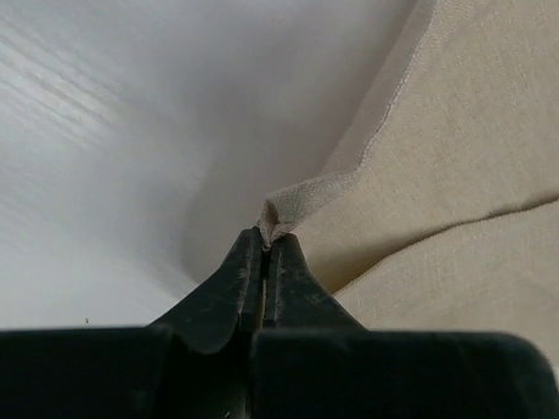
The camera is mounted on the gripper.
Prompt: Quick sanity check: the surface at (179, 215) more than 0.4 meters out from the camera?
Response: no

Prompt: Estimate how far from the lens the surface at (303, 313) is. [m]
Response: That's 0.084 meters.

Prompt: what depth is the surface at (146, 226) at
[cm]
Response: 19.4 centimeters from the camera.

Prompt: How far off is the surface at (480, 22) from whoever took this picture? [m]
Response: 0.178 meters.

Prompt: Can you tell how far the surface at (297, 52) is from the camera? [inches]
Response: It's about 6.8 inches away.

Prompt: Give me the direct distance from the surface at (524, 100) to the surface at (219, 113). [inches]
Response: Roughly 5.0 inches.

